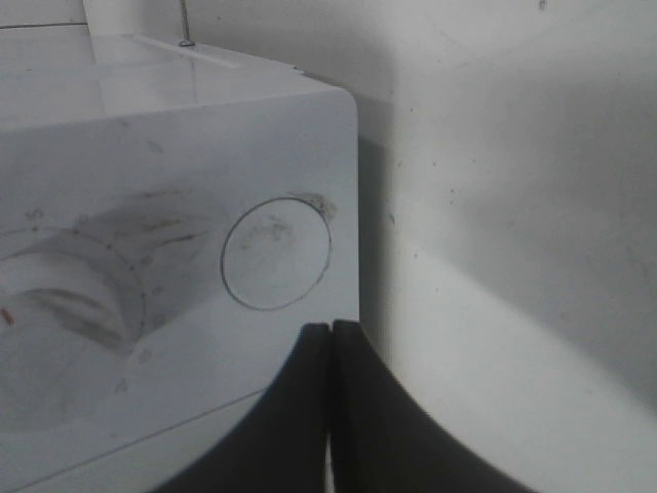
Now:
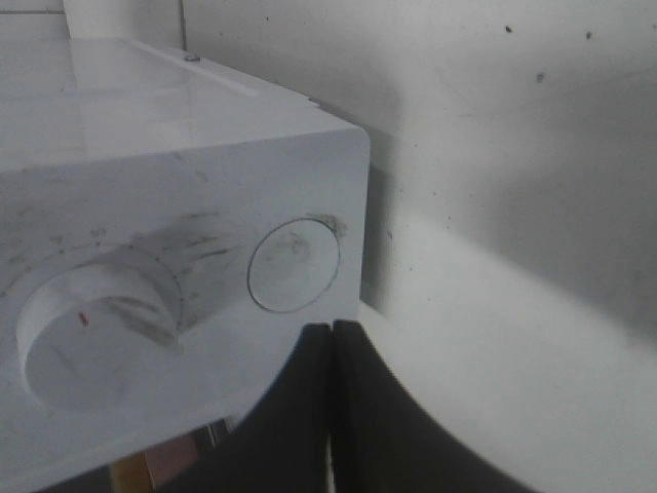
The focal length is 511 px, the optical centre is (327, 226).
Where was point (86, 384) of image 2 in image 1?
[23, 391]
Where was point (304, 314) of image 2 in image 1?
[293, 312]
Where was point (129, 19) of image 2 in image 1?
[140, 19]
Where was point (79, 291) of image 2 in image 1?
[6, 283]
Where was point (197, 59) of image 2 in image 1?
[192, 44]
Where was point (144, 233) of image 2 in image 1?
[89, 217]
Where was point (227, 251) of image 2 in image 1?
[193, 237]
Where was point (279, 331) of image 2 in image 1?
[265, 328]
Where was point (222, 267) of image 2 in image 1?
[188, 256]
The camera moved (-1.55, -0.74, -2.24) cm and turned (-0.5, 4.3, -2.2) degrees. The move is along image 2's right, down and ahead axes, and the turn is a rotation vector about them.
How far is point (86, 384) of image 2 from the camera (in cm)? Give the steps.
Match in image 1: (23, 391)
Lens distortion: small
With the camera's turn undone = (23, 391) rotated by (0.5, -4.3, 2.2) degrees = (-37, 381)
Disparity in x = -37 − 86 = -123 px
Pixels from centre = -37 − 327 = -364 px
Depth = (focal length × move right − pixels from centre × move ahead) / disparity = (511 × (-1.55) − (-364) × (-2.24)) / (-123) = (-792.05 − 815.36) / (-123) = -1607.41 / (-123) = 13.1 cm
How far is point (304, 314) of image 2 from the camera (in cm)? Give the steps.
Match in image 1: (293, 312)
Lens distortion: small
With the camera's turn undone = (293, 312) rotated by (0.5, -4.3, 2.2) degrees = (251, 306)
Disparity in x = 251 − 304 = -53 px
Pixels from centre = 251 − 327 = -76 px
Depth = (focal length × move right − pixels from centre × move ahead) / disparity = (511 × (-1.55) − (-76) × (-2.24)) / (-53) = (-792.05 − 170.24) / (-53) = -962.29 / (-53) = 18.2 cm
